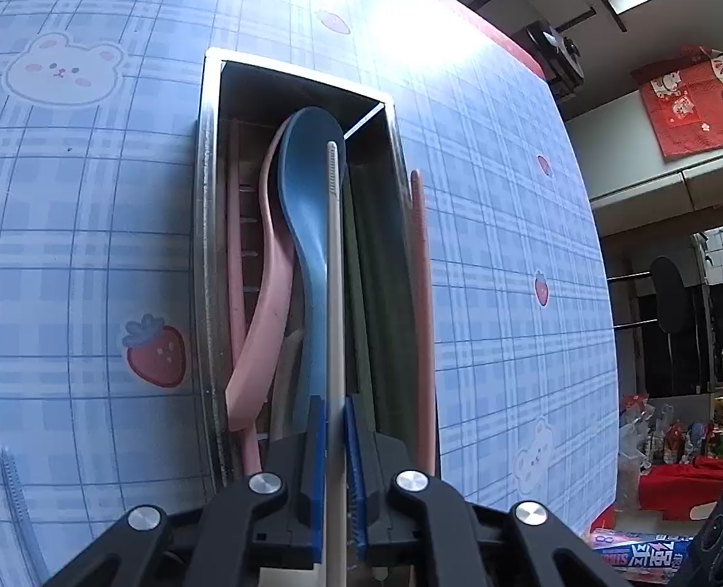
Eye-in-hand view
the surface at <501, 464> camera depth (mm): 241
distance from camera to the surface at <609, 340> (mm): 399
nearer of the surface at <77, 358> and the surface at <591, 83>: surface at <77, 358>
